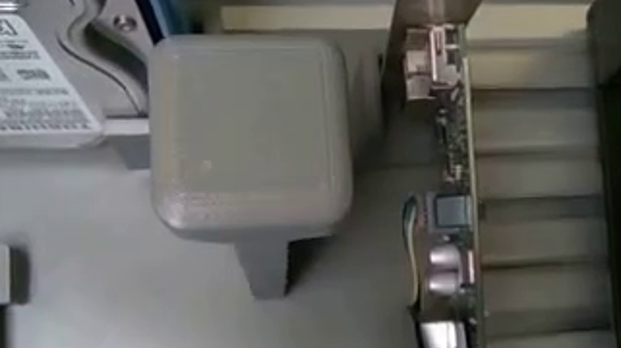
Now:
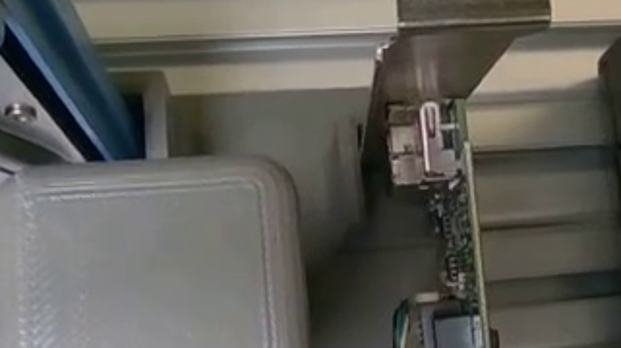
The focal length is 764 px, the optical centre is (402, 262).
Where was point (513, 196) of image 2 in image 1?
[509, 128]
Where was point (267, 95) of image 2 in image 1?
[301, 33]
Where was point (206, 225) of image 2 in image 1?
[288, 73]
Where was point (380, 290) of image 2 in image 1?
[392, 201]
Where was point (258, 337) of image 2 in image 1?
[319, 144]
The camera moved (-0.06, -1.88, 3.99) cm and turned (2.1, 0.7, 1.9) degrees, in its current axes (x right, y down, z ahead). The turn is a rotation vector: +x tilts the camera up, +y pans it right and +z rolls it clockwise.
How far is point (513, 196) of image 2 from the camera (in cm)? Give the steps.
In image 1: (509, 128)
Lens distortion: small
Without the rotation = (509, 128) rotated by (-2.1, -0.7, -1.9) degrees = (495, 154)
Shift in y = 154 − 196 = -42 px
Pixels from centre = 154 − 262 = -108 px
Depth = (focal length × move down − pixels from centre × move ahead) / shift = (764 × (-1.88) − (-108) × 3.99) / (-42) = (-1436.32 − (-430.92)) / (-42) = -1005.4 / (-42) = 23.9 cm
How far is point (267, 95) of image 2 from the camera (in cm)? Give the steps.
In image 1: (301, 33)
Lens distortion: small
Without the rotation = (301, 33) rotated by (-2.1, -0.7, -1.9) degrees = (286, 66)
Shift in y = 66 − 95 = -29 px
Pixels from centre = 66 − 262 = -196 px
Depth = (focal length × move down − pixels from centre × move ahead) / shift = (764 × (-1.88) − (-196) × 3.99) / (-29) = (-1436.32 − (-782.04)) / (-29) = -654.28 / (-29) = 22.6 cm
